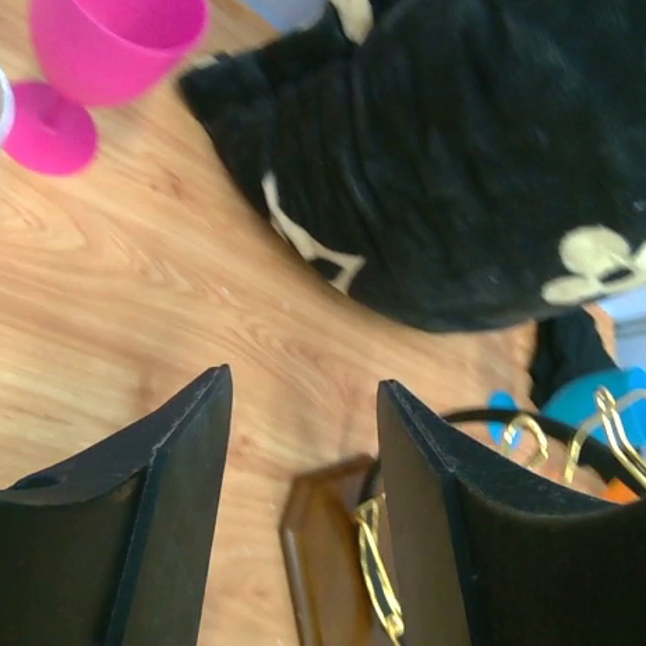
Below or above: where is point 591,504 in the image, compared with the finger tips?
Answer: Below.
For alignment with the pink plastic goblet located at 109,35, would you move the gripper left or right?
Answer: Left.
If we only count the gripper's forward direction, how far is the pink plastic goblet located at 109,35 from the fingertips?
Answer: Around 186 millimeters.
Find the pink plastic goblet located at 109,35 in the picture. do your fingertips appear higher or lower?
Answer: Lower.
